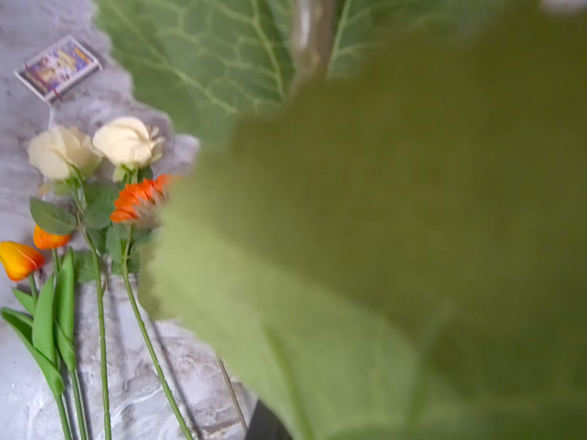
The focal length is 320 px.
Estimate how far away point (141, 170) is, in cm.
41.7
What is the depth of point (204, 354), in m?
0.38
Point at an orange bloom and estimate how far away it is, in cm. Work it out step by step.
Location: (22, 259)
Edge pixels: (9, 241), (30, 273)
Size in pixels = √((30 - 9)² + (273 - 241)²) = 38 px
Physical size ≈ 4.1 cm
Depth = focal length × physical size / size in pixels = 320 × 4.1 / 38 = 34.5 cm
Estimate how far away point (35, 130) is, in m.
0.44
